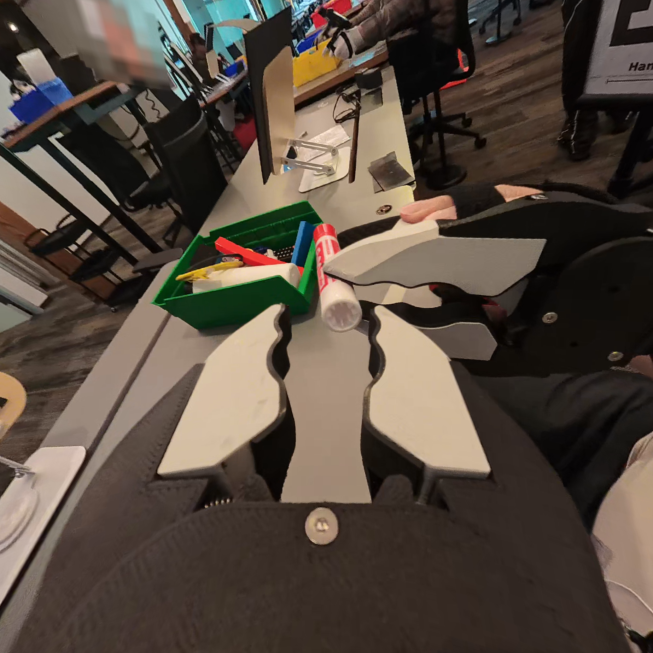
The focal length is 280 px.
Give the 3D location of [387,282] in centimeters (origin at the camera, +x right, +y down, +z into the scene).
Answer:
(2.8, -2.0, 13.2)

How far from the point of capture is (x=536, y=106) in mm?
1913

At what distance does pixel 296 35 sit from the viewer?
3.21 meters

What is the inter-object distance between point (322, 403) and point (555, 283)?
0.31m

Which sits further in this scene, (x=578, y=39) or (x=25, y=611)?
(x=578, y=39)

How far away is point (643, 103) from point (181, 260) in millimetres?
866

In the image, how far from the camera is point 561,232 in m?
0.11

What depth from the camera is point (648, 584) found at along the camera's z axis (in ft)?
0.69

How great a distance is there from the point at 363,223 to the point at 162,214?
412.1 cm

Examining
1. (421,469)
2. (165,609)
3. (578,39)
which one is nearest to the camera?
(165,609)

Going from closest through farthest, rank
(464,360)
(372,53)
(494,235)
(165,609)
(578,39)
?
(165,609), (494,235), (464,360), (578,39), (372,53)

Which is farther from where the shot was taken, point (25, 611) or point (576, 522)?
point (25, 611)

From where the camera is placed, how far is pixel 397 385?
8.4cm

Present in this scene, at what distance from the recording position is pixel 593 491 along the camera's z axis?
302 millimetres

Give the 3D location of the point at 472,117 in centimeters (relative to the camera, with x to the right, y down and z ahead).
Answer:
(112.3, -159.7, 217.0)

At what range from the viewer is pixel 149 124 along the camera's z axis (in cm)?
90.2

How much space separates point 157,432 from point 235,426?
0.02 meters

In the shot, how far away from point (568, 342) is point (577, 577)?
0.390 feet

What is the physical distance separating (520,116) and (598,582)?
2.69 meters

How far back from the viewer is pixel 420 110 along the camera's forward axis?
2.52 meters

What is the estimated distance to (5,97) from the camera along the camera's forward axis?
3.92m

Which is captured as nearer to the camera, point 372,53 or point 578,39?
point 578,39

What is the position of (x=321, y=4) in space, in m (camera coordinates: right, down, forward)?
(-0.059, -4.085, 3.645)
